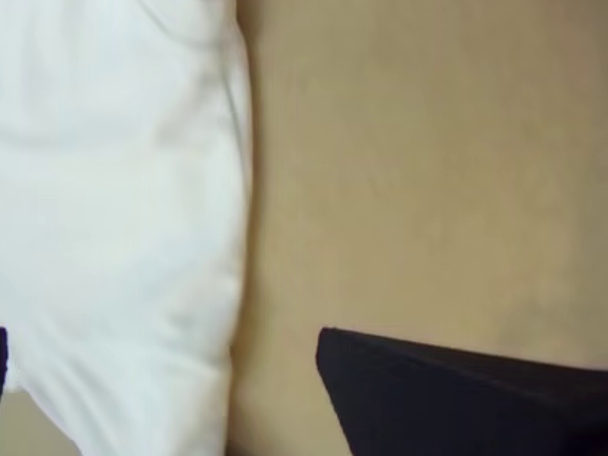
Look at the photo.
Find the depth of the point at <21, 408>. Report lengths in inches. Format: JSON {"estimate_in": 13.6}
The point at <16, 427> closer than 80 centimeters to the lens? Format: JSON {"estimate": true}
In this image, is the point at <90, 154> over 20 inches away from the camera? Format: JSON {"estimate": false}
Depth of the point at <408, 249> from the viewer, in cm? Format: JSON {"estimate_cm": 23.7}
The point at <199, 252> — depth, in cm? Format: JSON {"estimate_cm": 25.6}
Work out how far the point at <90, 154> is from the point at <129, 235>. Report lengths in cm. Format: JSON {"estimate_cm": 4.9}
